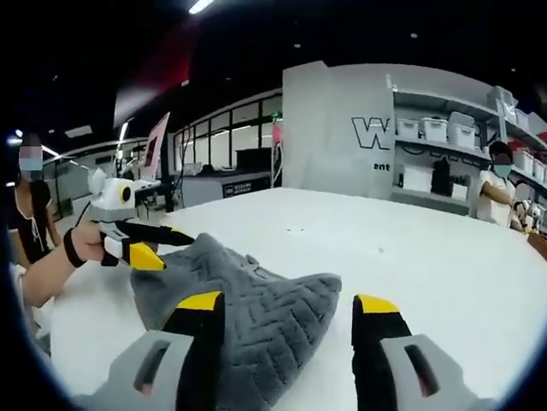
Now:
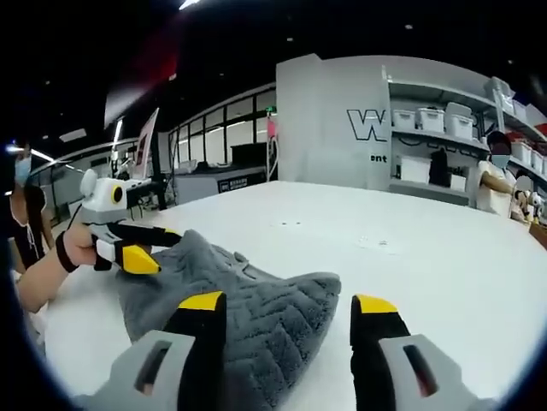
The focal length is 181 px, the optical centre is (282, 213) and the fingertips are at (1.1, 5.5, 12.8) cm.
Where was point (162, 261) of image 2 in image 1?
[177, 261]
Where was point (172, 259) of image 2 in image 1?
[187, 259]
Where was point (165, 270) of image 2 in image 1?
[179, 268]
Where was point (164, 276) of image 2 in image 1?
[180, 275]
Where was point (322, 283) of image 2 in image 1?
[326, 282]
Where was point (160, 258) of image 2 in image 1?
[173, 257]
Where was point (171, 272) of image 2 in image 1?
[186, 271]
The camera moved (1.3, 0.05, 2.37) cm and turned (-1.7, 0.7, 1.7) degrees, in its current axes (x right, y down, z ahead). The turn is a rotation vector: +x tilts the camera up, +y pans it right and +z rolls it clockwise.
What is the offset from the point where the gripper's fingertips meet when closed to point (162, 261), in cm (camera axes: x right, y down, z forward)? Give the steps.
Match in image 1: (177, 261)
Lens distortion: too large to triangulate
Estimated depth ≈ 19.9 cm
Right of the camera ≈ -16.1 cm
Down from the camera ≈ 6.5 cm
Offset = (right, down, depth) - fingertips = (-16.1, 6.5, 19.9) - (1.1, 5.5, 12.8) = (-17.2, 1.0, 7.1) cm
Between the fingers? no
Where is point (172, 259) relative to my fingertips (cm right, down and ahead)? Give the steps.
Match in image 1: (187, 259)
Lens distortion: too large to triangulate
Estimated depth ≈ 20.3 cm
Right of the camera ≈ -14.6 cm
Down from the camera ≈ 6.1 cm
Offset = (right, down, depth) - fingertips = (-14.6, 6.1, 20.3) - (1.1, 5.5, 12.8) = (-15.7, 0.6, 7.5) cm
Between the fingers? no
